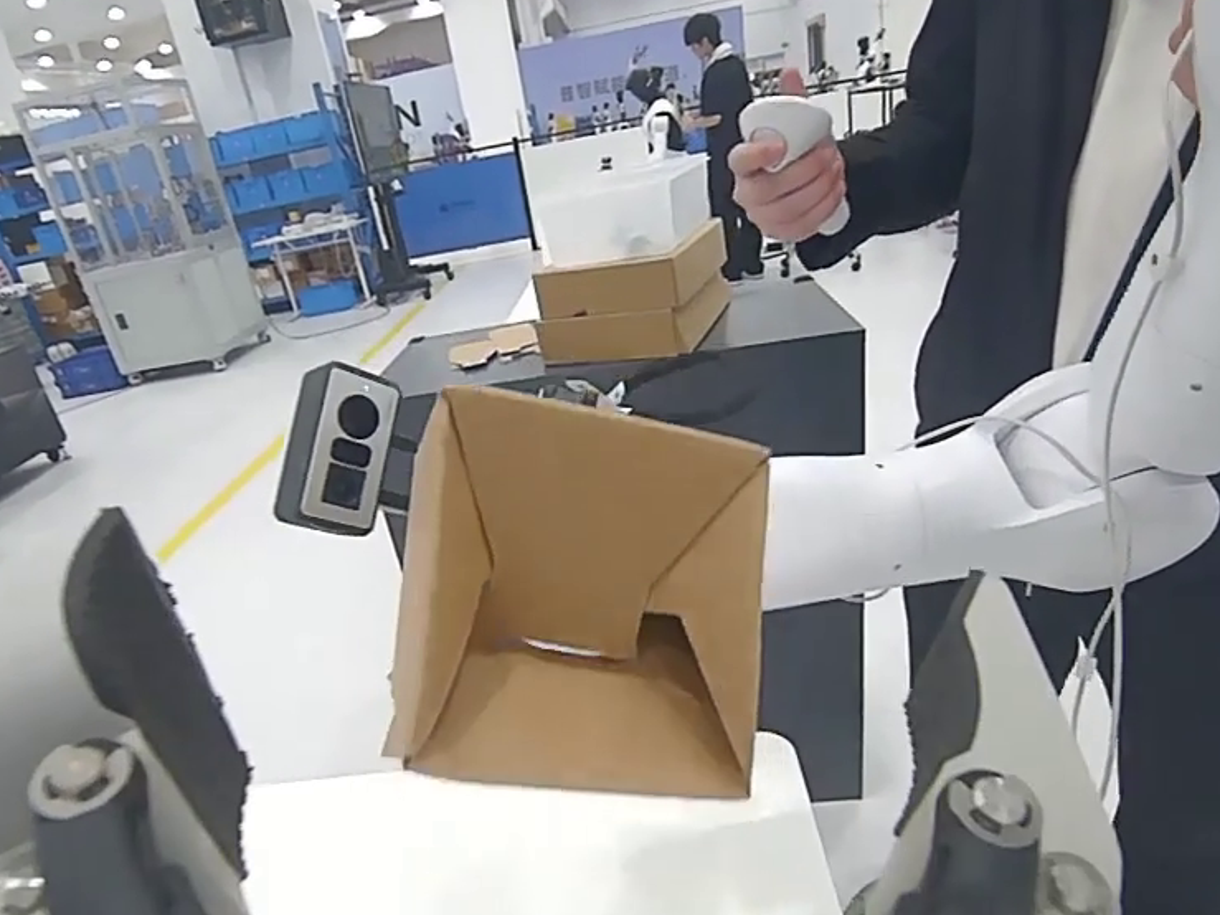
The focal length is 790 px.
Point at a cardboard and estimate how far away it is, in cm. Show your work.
Position in the image: (583, 557)
Edge pixels: (564, 787), (603, 411)
Size in the image = √((603 − 564)² + (787 − 411)²) = 378 px
Physical size ≈ 8.3 cm
Distance from the camera = focal length × physical size / size in the image = 790 × 8.3 / 378 = 17.3 cm
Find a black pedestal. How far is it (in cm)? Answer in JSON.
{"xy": [775, 375], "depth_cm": 106.8}
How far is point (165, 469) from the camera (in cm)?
375.6
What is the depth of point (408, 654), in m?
0.17
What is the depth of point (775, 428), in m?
1.10
